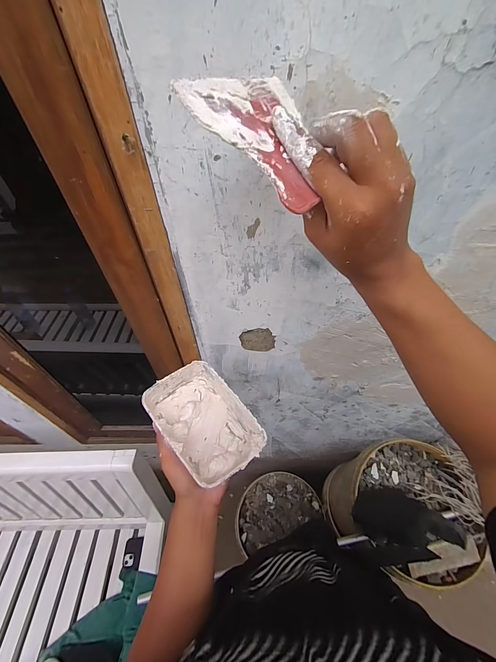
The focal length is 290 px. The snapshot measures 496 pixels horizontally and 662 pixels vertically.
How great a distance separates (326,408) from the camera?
781 mm

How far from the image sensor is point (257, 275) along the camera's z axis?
1.405 ft

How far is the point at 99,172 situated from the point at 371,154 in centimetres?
29.1

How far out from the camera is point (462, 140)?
0.965 ft

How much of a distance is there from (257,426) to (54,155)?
41.1 centimetres

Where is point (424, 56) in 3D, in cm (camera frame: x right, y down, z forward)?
(15.1, -23.4, 24.5)

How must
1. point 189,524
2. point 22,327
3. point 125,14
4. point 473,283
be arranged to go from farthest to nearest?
point 22,327
point 473,283
point 189,524
point 125,14

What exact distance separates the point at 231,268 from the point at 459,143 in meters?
0.290

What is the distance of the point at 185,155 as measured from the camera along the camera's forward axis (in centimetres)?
30.1

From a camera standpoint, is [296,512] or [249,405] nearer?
[249,405]

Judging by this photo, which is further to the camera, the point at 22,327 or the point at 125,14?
the point at 22,327

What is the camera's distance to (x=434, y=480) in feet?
2.421

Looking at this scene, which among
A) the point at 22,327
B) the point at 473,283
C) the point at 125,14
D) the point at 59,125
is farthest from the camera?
the point at 22,327

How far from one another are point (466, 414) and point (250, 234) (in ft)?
0.999

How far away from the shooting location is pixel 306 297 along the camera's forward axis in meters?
0.463

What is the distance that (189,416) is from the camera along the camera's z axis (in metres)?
0.435

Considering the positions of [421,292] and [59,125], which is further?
[59,125]

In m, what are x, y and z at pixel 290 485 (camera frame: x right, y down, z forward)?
(0.154, 0.565, 1.048)

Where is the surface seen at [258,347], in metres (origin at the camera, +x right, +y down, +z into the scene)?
(0.020, 0.032, 0.568)

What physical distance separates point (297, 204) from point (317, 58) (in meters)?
0.162

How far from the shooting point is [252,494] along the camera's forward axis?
3.455 feet

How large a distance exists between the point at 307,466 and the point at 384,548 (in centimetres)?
62.5

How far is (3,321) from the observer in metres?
1.621
